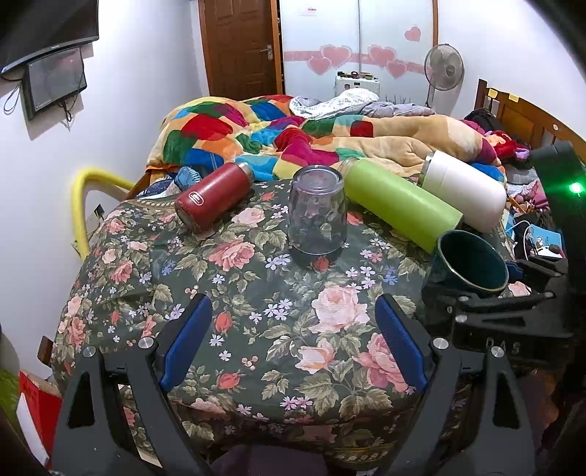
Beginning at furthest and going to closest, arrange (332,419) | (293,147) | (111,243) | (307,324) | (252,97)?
1. (252,97)
2. (293,147)
3. (111,243)
4. (307,324)
5. (332,419)

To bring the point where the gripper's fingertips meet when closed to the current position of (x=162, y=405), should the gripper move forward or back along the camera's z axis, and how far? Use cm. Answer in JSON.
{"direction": "back", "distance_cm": 8.9}

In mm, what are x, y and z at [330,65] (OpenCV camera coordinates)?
(331, -1533, 1578)

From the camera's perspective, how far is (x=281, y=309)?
0.217 metres

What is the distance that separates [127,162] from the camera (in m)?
1.162

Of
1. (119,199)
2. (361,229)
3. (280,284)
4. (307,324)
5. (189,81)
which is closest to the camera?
(307,324)

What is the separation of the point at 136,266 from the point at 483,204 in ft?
1.727

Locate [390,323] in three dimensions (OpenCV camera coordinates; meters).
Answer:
(0.044, 0.040, 0.090)

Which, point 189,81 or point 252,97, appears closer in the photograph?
point 189,81

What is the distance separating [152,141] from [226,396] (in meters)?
1.899

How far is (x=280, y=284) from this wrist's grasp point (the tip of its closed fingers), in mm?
108

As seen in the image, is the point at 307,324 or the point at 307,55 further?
the point at 307,55

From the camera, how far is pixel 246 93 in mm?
2271

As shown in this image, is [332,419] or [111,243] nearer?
[332,419]

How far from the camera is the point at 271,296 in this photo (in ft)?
0.748

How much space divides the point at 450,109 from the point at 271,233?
7.111 feet

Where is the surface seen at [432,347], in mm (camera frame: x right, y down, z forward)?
(52, 42, 64)

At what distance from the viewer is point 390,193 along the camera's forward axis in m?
0.250

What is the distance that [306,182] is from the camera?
22.2cm

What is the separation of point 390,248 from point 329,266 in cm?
8.1

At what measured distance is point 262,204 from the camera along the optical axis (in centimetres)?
33.4

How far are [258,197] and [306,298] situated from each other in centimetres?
18.6

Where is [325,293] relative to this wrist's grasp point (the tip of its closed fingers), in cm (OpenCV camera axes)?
(3.3, 2.4, 9.4)

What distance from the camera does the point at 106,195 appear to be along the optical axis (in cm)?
98.3

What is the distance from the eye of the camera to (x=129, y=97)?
1037mm

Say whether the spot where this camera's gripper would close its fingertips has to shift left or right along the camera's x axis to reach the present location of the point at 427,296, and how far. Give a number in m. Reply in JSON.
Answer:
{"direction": "right", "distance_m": 0.106}

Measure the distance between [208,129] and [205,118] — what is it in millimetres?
70
